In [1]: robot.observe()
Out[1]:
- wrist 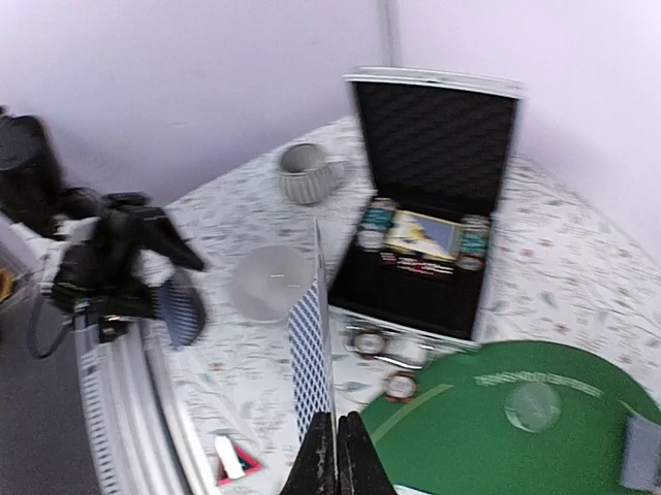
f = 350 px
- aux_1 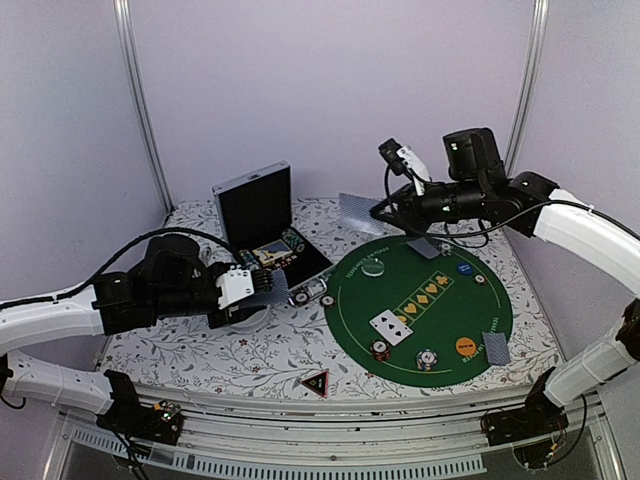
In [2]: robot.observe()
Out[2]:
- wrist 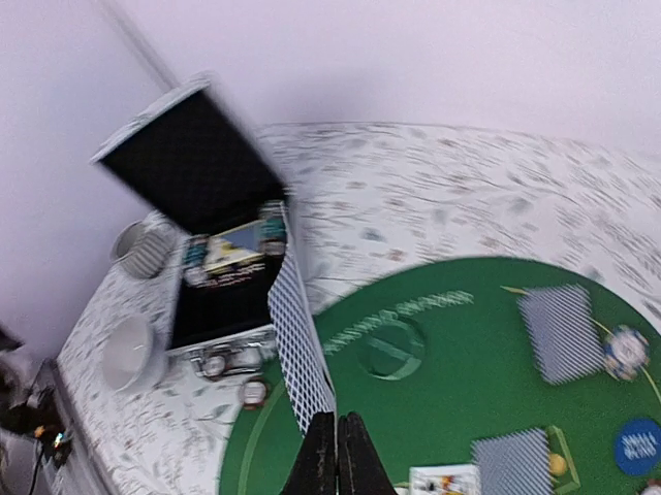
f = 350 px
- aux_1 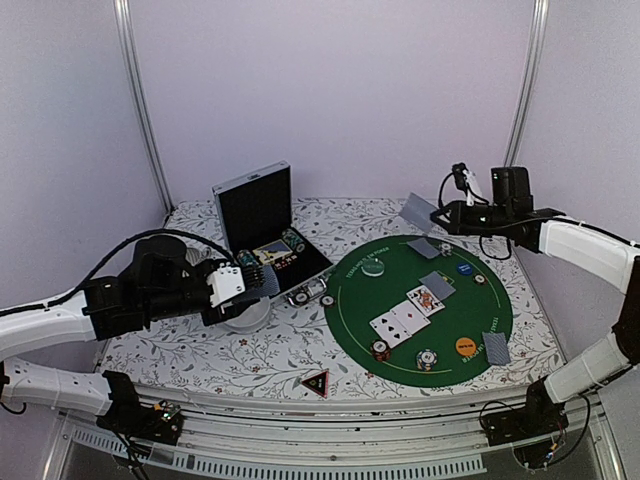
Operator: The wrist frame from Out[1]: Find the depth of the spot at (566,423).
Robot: around 31.0cm
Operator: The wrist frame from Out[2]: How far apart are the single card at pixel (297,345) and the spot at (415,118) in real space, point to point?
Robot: around 47.9cm
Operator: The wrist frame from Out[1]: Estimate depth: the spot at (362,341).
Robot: around 41.4cm
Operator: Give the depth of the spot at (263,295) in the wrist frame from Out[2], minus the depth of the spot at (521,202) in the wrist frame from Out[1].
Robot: -9.6cm
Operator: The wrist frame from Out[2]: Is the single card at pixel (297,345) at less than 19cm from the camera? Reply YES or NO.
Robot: YES
